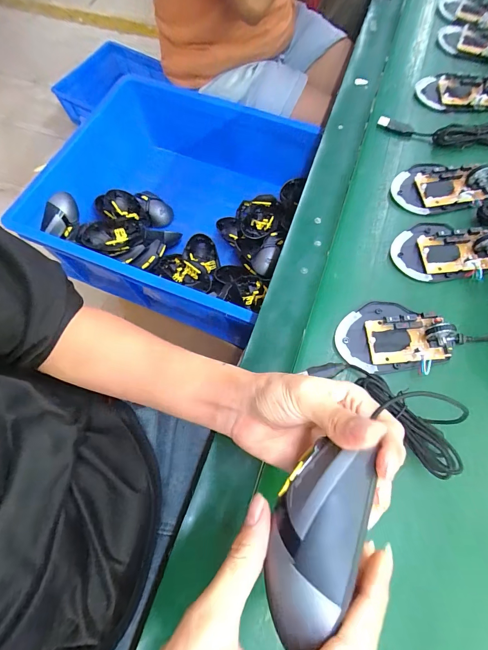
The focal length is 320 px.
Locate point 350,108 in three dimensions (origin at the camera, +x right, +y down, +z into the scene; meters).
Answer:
(0.146, -0.291, 0.424)

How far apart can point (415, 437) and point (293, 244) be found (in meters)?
0.227

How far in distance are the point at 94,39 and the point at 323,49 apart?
1.489 metres

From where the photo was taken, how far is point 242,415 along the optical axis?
9.25 inches

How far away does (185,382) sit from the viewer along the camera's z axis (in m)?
0.266

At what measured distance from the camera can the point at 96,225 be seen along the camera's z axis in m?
0.681

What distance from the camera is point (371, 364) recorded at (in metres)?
0.297

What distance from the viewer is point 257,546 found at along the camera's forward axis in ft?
0.537

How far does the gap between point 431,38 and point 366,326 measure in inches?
19.19

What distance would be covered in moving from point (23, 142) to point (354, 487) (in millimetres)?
1996

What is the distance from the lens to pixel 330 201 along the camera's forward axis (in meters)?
0.367

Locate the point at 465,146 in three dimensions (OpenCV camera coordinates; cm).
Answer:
(27.6, -22.1, 37.9)

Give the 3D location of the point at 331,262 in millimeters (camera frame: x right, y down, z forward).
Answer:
(97, -68, 342)

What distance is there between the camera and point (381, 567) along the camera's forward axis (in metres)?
0.153

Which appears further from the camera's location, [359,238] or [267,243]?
[267,243]

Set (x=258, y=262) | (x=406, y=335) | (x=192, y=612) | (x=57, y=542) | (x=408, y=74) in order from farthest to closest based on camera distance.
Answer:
(x=258, y=262)
(x=408, y=74)
(x=406, y=335)
(x=57, y=542)
(x=192, y=612)

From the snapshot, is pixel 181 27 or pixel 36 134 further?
pixel 36 134

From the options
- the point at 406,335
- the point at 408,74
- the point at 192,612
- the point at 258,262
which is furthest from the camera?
the point at 258,262

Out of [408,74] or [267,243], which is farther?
[267,243]

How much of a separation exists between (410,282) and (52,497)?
390 mm

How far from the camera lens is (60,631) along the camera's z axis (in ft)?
0.851

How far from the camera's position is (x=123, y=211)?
0.729 metres

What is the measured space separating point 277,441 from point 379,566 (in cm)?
9.5
